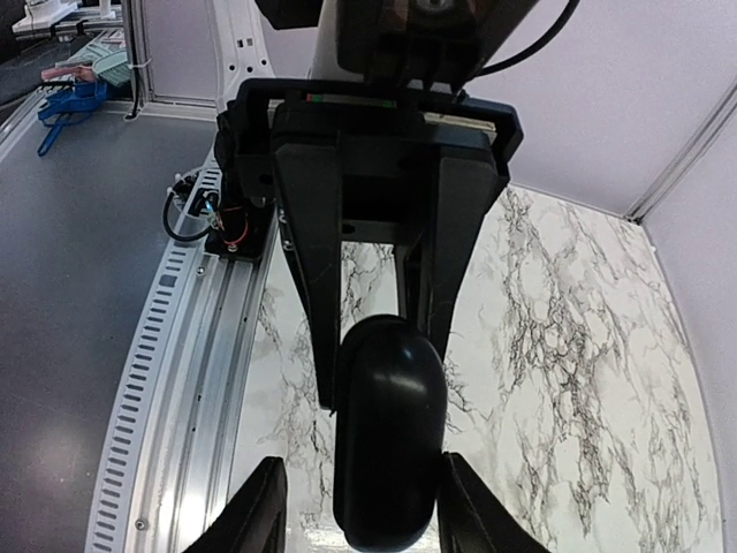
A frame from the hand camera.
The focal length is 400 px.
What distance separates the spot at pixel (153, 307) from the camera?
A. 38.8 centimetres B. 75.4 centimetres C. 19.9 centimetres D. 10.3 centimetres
A
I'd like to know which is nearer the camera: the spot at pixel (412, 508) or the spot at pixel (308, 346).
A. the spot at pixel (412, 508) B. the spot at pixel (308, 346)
A
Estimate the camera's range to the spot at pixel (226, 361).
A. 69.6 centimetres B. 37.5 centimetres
B
